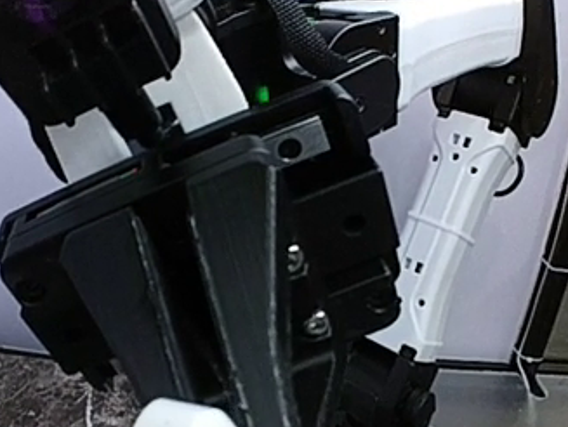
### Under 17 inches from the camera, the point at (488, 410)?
no

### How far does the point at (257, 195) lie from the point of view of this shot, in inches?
4.8 inches or so.

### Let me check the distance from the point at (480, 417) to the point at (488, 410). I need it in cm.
Roughly 2.2 centimetres in a straight line.

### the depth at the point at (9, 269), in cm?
I'd estimate 13.7 centimetres.

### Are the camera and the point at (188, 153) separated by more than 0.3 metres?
no

